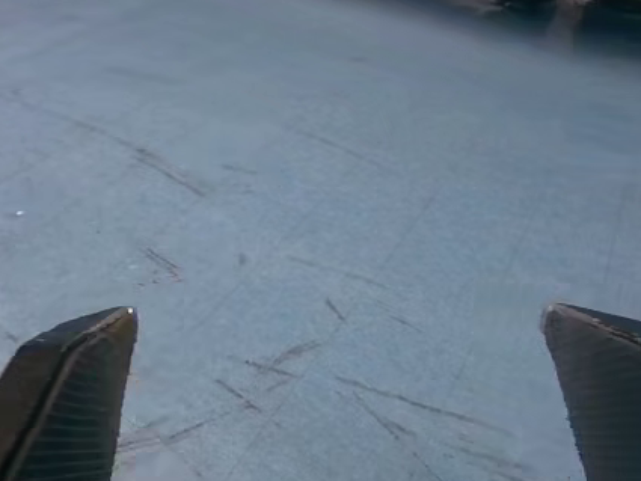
**Camera-to-spot at (294, 35) range? Answer in a sentence.**
I'd say 37.6 centimeters.

**Find the real distance, not the image one, between the spot at (98, 367) and the spot at (181, 243). Tell me briefly.**
Approximately 13.2 centimeters.

**distance from the spot at (613, 143) to the spot at (594, 147)? Tell me briefly.**
~1.1 centimeters

**Does the spot at (39, 347) sit beyond the 17 centimeters mark from the camera? Yes or no?**
no

